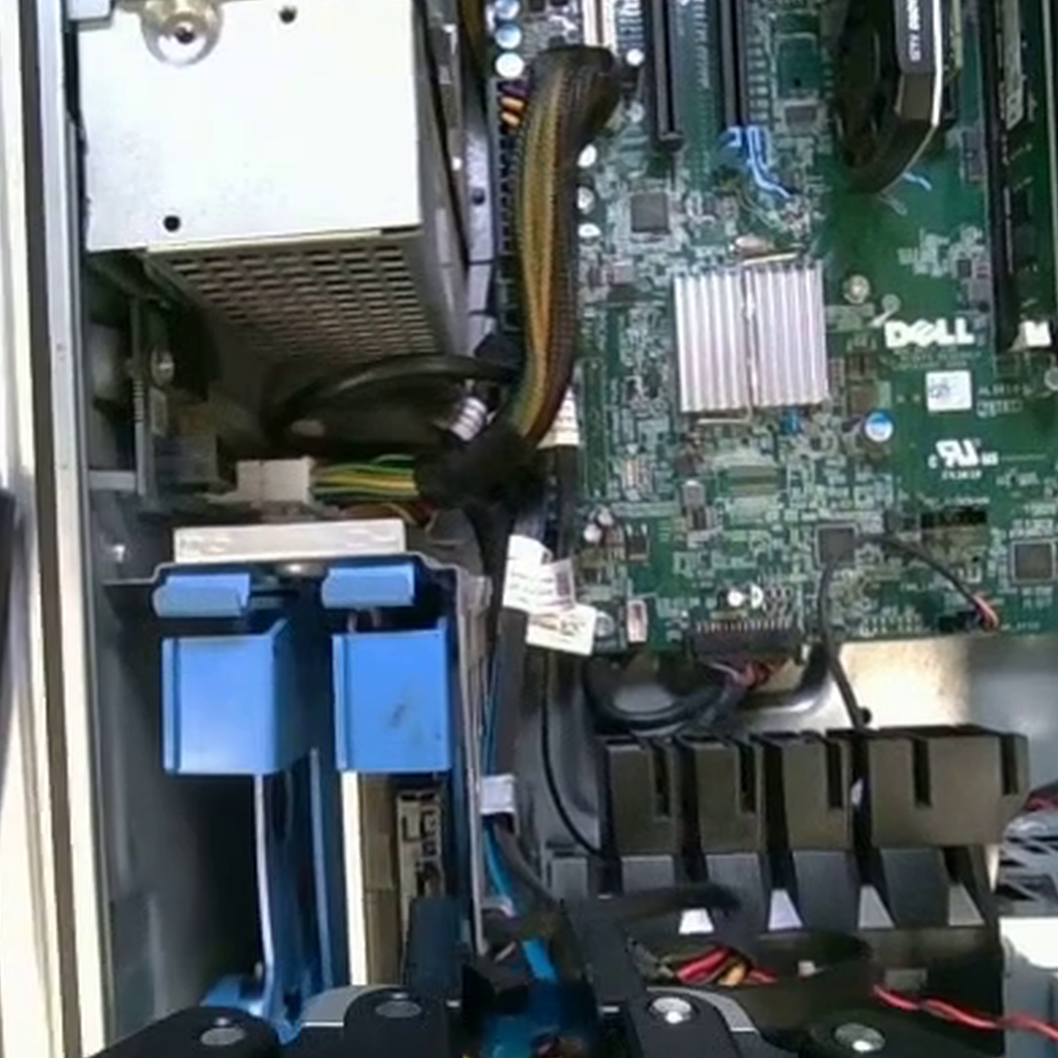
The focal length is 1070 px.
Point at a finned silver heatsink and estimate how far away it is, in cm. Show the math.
Pixel: (750, 323)
Edge pixels: (677, 343), (822, 332)
Span in pixels = √((822 − 677)² + (343 − 332)²) = 145 px
Actual span ≈ 4.3 cm
Distance = focal length × actual span / span in pixels = 1070 × 4.3 / 145 = 31.7 cm
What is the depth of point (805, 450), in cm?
32.8
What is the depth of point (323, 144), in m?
0.192
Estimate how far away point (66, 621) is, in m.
0.192
